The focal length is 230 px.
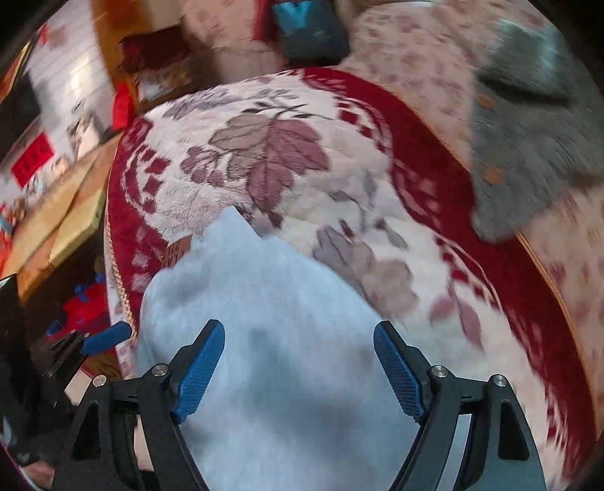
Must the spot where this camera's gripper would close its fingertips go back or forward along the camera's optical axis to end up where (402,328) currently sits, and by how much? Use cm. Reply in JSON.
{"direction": "forward", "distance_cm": 5.9}

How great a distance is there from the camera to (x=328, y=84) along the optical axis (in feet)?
1.099

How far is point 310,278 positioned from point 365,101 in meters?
0.326

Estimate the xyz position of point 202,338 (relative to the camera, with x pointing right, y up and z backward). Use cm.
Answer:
(-4.3, -3.5, -9.3)

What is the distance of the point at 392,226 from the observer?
0.277 m

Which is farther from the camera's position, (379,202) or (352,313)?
(379,202)

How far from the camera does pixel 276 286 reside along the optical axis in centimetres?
14.7

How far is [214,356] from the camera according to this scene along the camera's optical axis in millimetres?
97

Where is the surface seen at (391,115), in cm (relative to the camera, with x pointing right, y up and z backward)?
(14.8, 23.2, -29.8)

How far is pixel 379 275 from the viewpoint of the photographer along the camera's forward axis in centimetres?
23.1

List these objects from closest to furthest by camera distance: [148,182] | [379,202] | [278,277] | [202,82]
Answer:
[278,277] → [148,182] → [379,202] → [202,82]

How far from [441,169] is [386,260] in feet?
0.596

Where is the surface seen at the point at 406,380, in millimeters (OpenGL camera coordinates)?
(40, -45, -72)

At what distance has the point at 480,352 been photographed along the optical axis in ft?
0.532

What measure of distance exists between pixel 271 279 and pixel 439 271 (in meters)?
0.198

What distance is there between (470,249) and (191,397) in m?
0.333

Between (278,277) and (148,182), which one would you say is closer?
(278,277)

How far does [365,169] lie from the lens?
0.281m

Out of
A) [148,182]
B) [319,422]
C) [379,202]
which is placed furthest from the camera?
[379,202]

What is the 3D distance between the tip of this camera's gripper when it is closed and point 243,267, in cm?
5.4

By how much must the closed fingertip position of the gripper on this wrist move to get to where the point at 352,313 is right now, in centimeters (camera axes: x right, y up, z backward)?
(3.1, 0.4, -0.5)

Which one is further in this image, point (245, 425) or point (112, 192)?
point (112, 192)

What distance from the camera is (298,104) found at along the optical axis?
29.0 centimetres

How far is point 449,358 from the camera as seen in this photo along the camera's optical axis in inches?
6.45

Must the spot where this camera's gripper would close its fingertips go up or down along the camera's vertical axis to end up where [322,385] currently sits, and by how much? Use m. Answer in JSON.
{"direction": "down", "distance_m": 0.037}

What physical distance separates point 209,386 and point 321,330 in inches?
3.17

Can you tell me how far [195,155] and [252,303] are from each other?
20.6 cm
